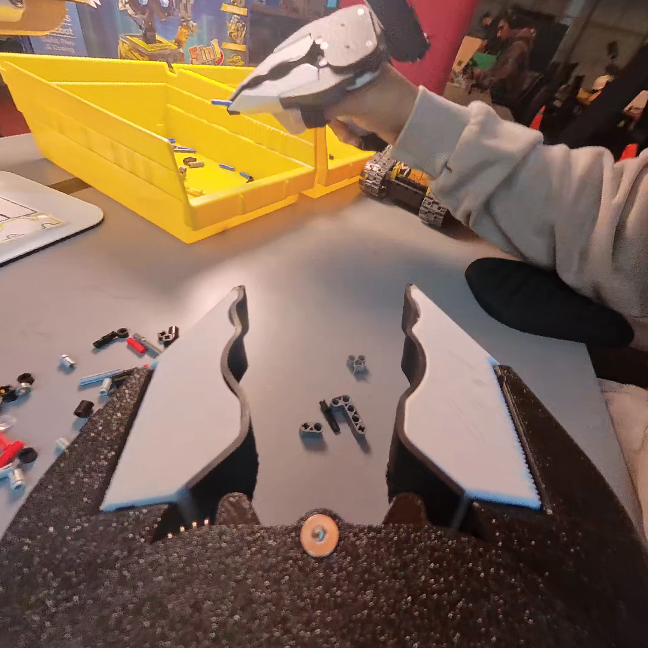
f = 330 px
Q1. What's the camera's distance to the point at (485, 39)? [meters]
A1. 3.830 m

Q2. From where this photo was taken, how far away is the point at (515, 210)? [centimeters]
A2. 35.3 cm

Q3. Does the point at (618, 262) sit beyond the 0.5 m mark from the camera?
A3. no

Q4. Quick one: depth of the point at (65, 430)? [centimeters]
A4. 19.3 cm

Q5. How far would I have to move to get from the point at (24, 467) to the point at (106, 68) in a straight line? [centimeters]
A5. 50.2 cm

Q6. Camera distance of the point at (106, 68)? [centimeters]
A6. 44.0 cm

